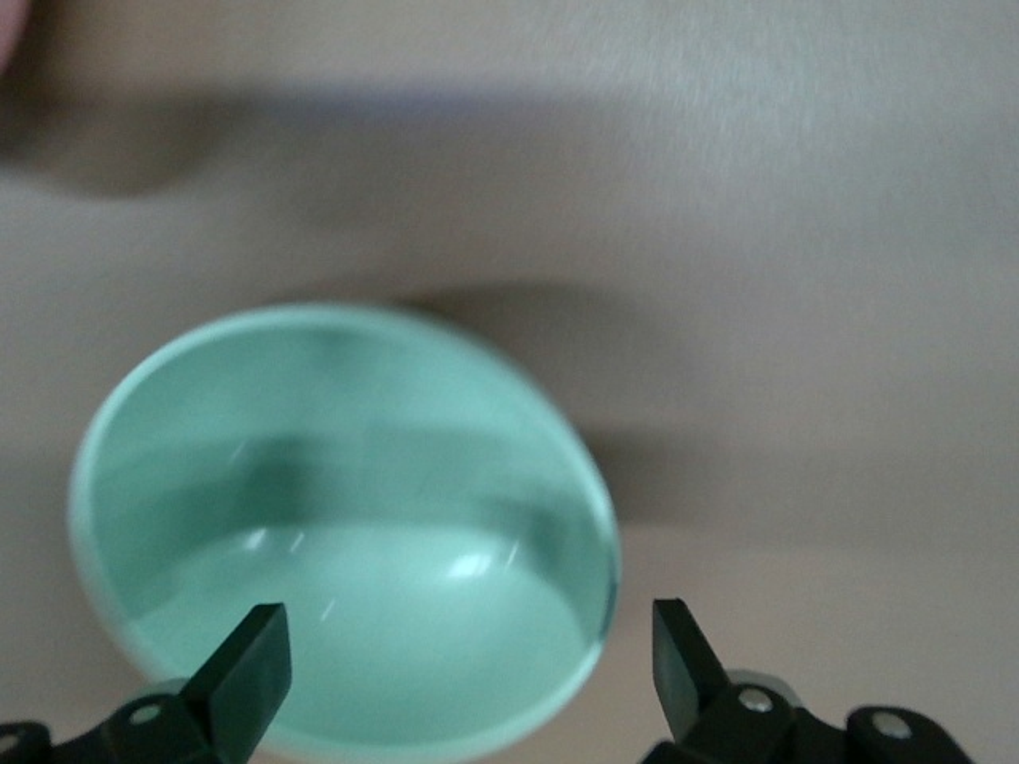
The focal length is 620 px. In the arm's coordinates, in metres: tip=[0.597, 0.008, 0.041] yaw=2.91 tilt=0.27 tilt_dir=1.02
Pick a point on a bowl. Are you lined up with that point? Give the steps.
Bowl: pixel (344, 526)
Going straight down, the gripper lands at: (490, 519)
Gap right in the picture ≈ -0.049 m
Gap up in the picture ≈ -0.004 m
Picture right, in the arm's axes = (cos(yaw), sin(yaw)) = (cos(2.91), sin(2.91)) = (-0.973, 0.230)
Picture up, in the arm's axes = (-sin(yaw), cos(yaw)) = (-0.230, -0.973)
Move = gap right * picture right + gap up * picture up = -0.049 * (-0.973, 0.230) + (-0.004) * (-0.230, -0.973) = (0.049, -0.007) m
New position = tip + move = (0.597, 0.008) + (0.049, -0.007) = (0.646, 0.001) m
Distance to move = sqrt(0.049^2 + (-0.007)^2) = 0.049 m
Lined up (within 0.02 m)? 0.049 >= 0.02, so no
